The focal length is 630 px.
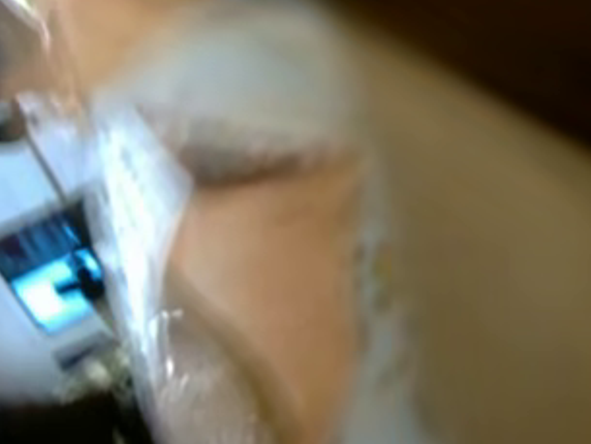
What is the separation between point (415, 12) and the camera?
0.082m

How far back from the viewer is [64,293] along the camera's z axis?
2996 mm

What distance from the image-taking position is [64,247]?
3.118m

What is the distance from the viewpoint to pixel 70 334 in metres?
3.054

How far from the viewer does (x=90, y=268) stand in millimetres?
2895
